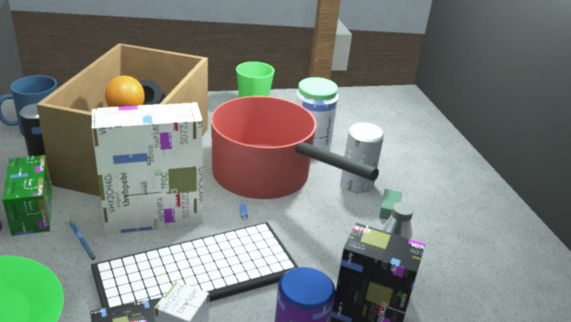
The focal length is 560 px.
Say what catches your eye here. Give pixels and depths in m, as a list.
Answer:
- pot [269,164]: 1.010 m
- can [363,151]: 1.041 m
- cup [254,83]: 1.252 m

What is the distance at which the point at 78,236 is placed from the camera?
3.010 ft

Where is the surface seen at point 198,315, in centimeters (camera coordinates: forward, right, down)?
(59.5, -9.3, 16.4)

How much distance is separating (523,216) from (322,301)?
21.72 inches

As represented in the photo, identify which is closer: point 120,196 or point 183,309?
point 183,309

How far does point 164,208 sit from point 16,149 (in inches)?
16.05

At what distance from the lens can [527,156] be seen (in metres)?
1.099

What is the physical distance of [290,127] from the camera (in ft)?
3.837

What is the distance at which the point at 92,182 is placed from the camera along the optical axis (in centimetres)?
100.7

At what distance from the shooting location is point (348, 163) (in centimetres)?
93.4

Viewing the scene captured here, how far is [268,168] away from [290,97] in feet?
1.450

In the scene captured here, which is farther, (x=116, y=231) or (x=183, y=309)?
(x=116, y=231)

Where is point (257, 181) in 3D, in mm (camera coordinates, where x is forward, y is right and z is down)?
(1031, -51, 37)

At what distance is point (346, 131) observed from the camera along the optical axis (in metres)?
1.293

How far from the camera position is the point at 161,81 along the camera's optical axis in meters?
1.206

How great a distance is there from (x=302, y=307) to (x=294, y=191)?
39.8 cm

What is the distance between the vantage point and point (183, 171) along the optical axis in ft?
2.981
